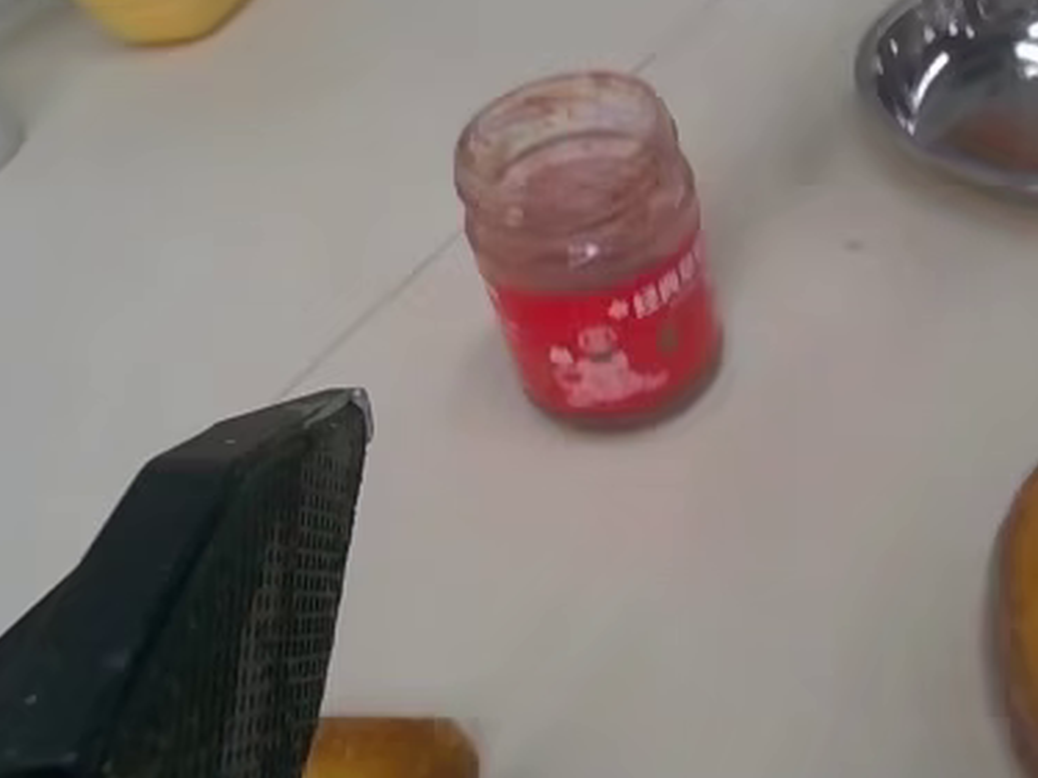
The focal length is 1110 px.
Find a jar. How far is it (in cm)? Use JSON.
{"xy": [574, 178], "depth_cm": 25.3}
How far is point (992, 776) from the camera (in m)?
0.215
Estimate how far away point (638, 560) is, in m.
0.268
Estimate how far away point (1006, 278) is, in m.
0.315
